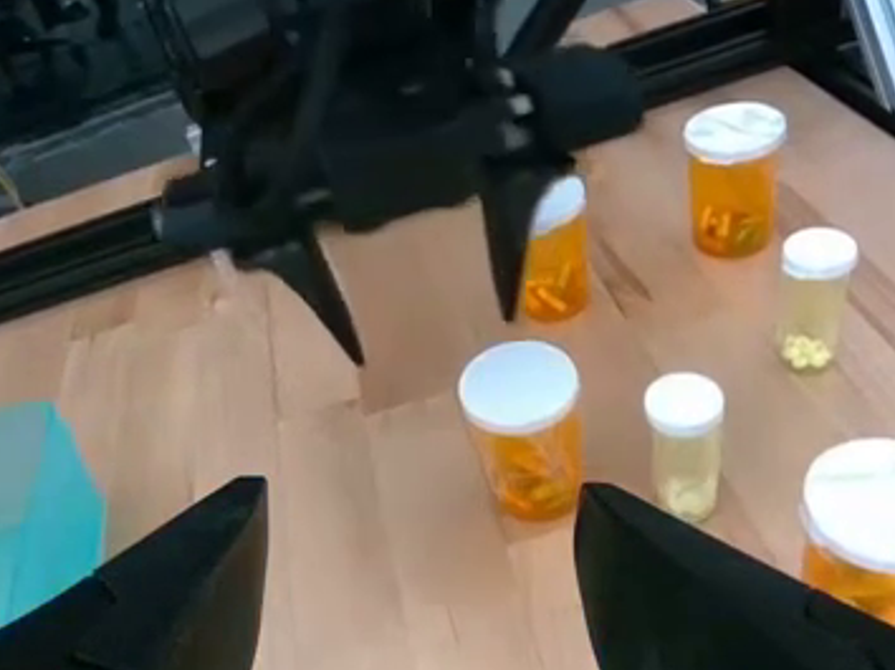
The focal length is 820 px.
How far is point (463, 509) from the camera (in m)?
0.36
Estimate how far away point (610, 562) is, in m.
0.09
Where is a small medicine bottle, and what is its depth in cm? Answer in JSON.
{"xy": [522, 380], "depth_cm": 31.6}
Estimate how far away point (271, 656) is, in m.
0.34
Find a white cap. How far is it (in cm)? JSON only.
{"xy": [891, 499], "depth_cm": 23.8}
